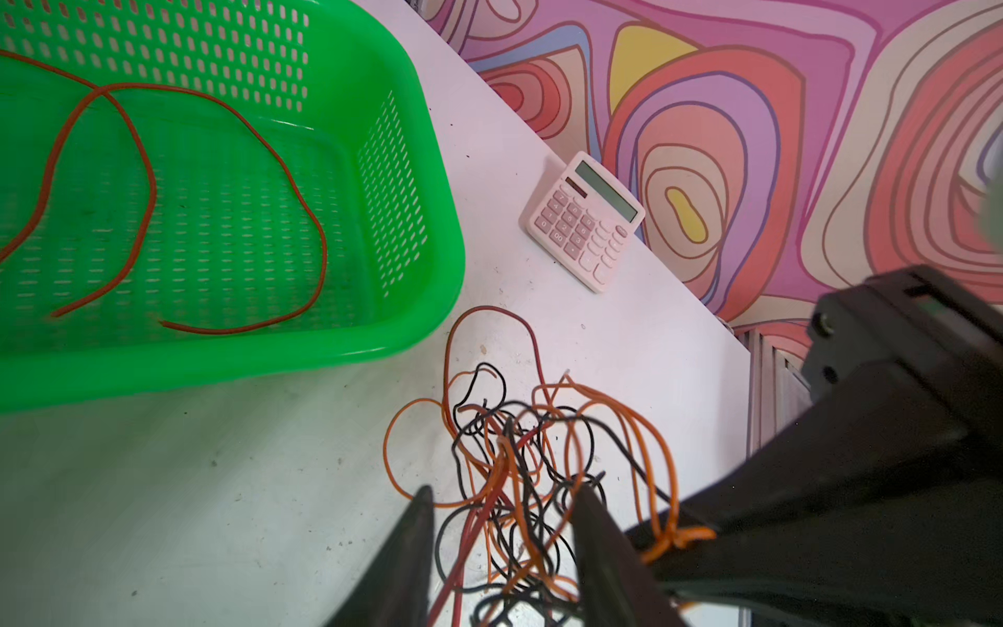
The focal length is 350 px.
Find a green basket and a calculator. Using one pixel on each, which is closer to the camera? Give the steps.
Green basket: pixel (308, 66), depth ≈ 27.6 cm
Calculator: pixel (583, 223), depth ≈ 42.4 cm
Depths: 27.6 < 42.4
Closer: green basket
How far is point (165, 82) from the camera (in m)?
0.252
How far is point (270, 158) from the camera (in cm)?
28.0
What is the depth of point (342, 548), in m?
0.201
